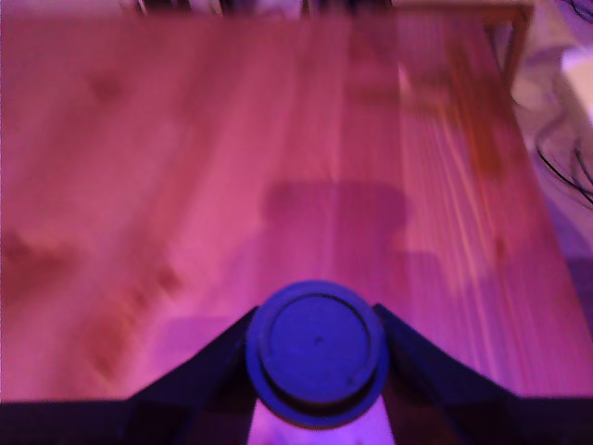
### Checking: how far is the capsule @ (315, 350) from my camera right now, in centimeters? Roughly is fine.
That's 10 centimeters.

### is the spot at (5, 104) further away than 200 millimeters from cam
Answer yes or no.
yes

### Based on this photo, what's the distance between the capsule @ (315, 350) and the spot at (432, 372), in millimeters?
The distance is about 27 millimeters.

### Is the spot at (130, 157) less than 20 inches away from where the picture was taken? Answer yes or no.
yes

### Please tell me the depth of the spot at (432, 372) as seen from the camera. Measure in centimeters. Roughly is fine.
9 centimeters or so.

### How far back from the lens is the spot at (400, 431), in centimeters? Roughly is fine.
I'd estimate 10 centimeters.

